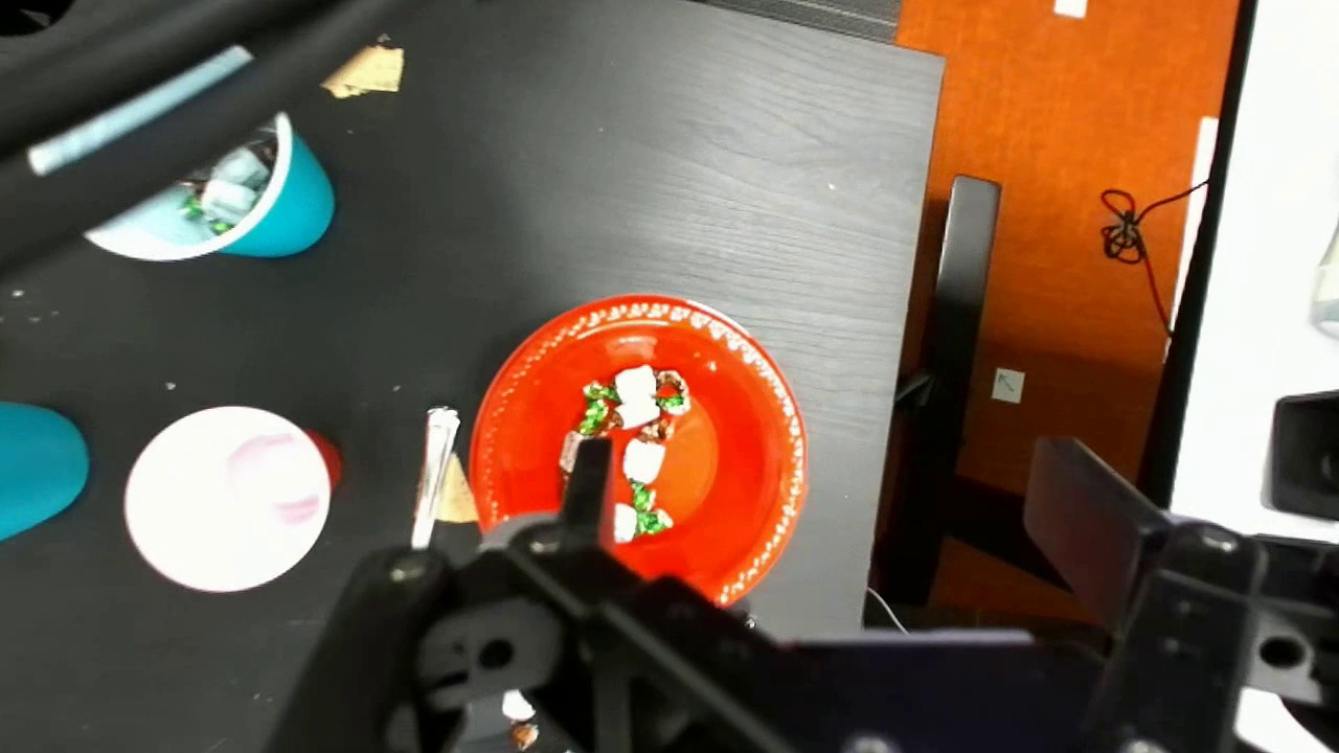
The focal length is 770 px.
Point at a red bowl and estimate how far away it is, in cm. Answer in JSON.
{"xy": [757, 419], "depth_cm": 42.1}
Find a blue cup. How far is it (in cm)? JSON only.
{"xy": [304, 204], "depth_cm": 36.9}
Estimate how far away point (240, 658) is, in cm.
42.5
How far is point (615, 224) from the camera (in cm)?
45.0
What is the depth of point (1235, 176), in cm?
60.8
